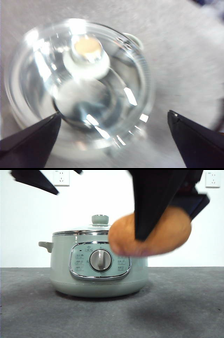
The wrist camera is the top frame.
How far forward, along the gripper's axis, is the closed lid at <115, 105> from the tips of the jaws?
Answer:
21.3 cm
